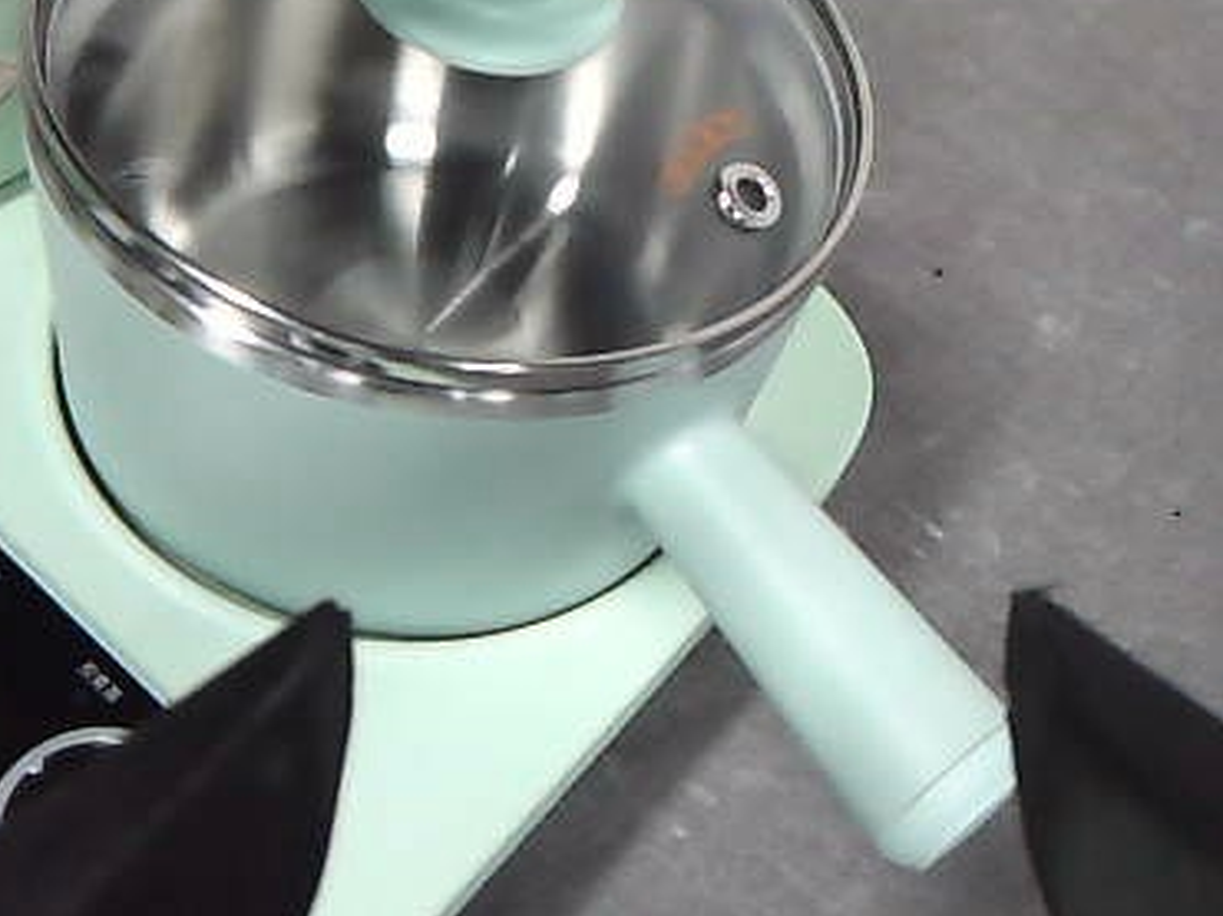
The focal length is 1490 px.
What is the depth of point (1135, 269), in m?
0.509
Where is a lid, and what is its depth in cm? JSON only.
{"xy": [513, 219], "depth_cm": 26.9}
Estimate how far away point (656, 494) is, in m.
0.268
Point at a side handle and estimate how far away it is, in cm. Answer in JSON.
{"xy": [904, 725], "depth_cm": 24.1}
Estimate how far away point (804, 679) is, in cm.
25.0
